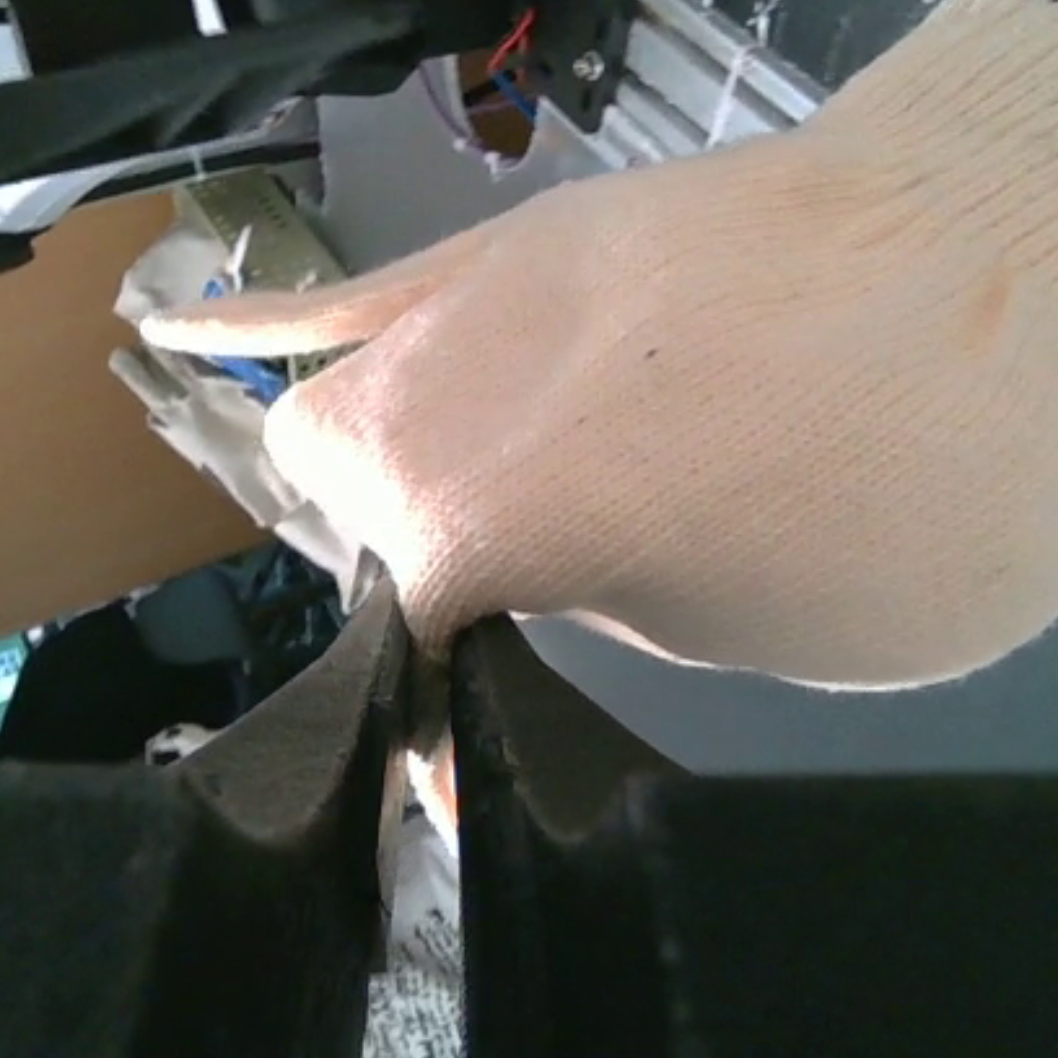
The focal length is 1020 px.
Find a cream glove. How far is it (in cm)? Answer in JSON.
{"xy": [794, 405], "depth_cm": 12.2}
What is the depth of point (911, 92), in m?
0.14
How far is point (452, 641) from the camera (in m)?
0.12
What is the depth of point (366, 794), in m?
0.07
